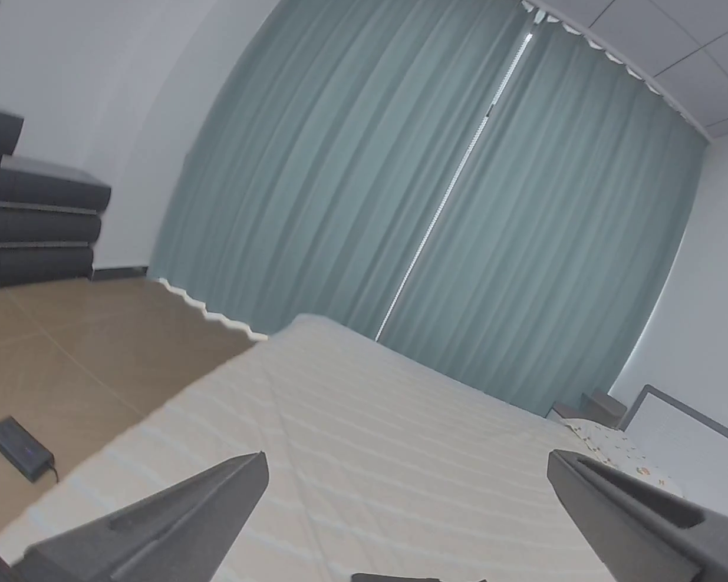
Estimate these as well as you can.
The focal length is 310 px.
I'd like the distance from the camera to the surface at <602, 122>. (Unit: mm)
1506 millimeters.
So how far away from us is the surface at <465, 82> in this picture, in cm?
159.3 centimeters.
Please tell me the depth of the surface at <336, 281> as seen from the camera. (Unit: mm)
1825 millimeters.
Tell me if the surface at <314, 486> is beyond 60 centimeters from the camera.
No.
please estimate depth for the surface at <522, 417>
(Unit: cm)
130.0 centimeters.
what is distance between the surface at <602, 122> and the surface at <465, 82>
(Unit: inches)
37.5 inches.
